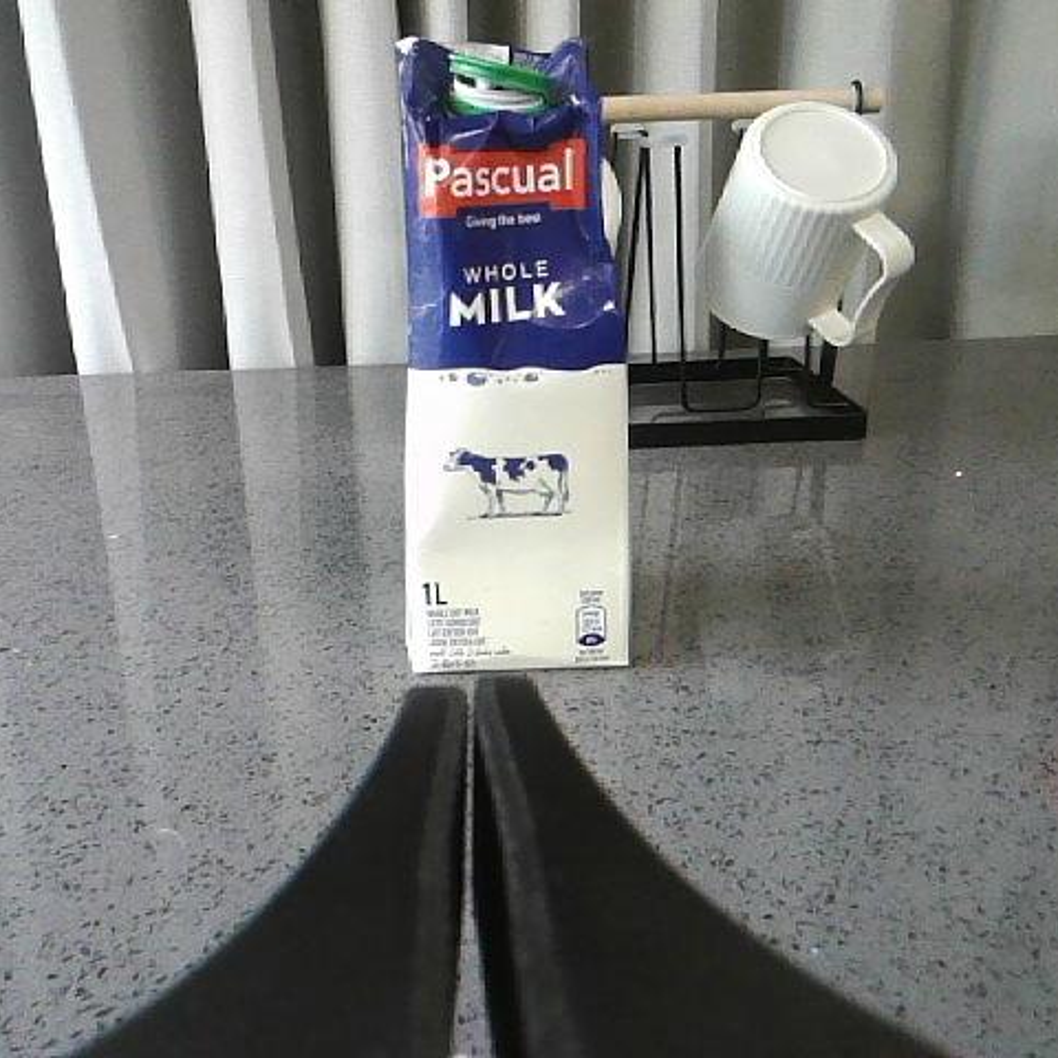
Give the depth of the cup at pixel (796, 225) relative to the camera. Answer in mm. Depth: 513mm.
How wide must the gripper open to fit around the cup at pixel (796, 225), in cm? It measures about 9.6cm.
